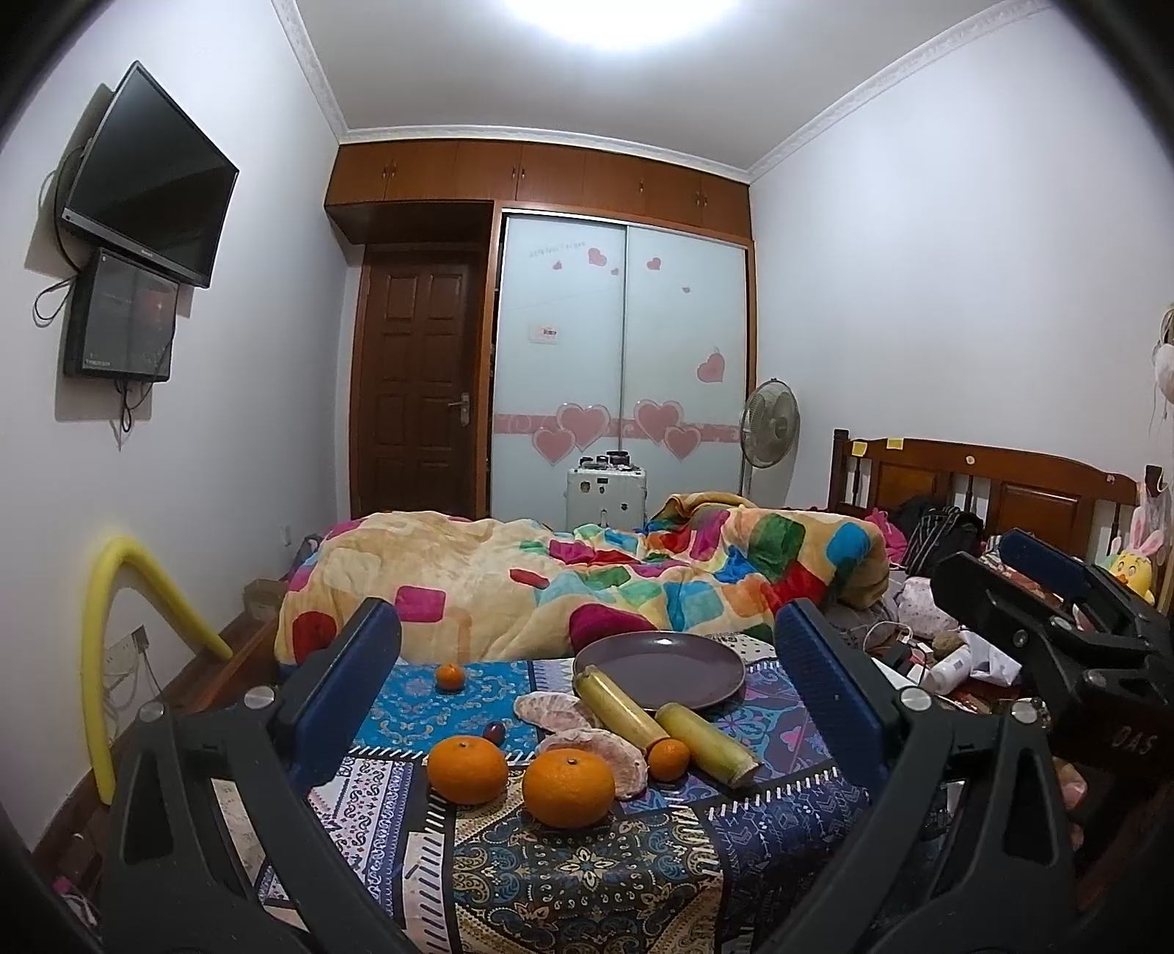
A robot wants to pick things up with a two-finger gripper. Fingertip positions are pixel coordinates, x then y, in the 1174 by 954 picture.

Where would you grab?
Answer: [[420, 791], [519, 769]]

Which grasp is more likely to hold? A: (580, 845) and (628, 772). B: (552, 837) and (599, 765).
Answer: B

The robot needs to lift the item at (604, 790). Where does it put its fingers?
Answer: [[508, 794], [628, 794]]

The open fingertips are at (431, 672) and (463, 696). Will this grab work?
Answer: Yes

